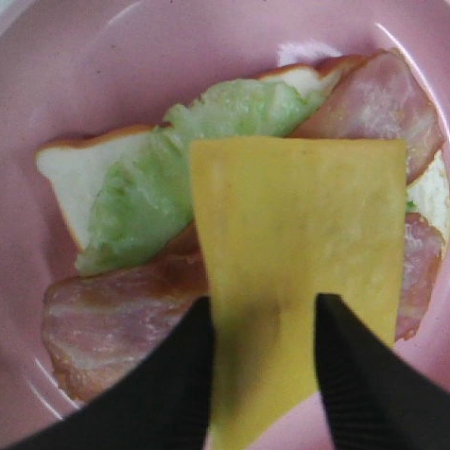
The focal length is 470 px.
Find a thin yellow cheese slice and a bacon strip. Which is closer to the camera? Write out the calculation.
Thin yellow cheese slice: pixel (300, 216), depth ≈ 12.2 cm
Bacon strip: pixel (379, 103), depth ≈ 15.4 cm
Compare the depths: 12.2 < 15.4
Closer to the camera: thin yellow cheese slice
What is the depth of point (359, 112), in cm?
15.2
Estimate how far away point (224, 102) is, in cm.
13.8
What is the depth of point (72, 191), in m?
0.136
